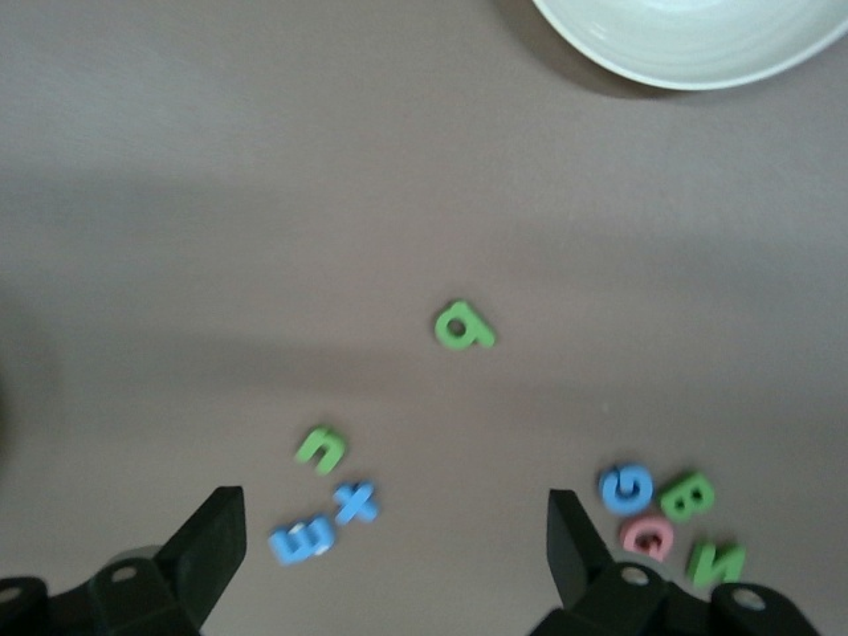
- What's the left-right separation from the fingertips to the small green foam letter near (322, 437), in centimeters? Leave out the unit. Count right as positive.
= -5
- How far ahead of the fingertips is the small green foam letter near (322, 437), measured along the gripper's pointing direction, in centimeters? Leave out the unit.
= 14
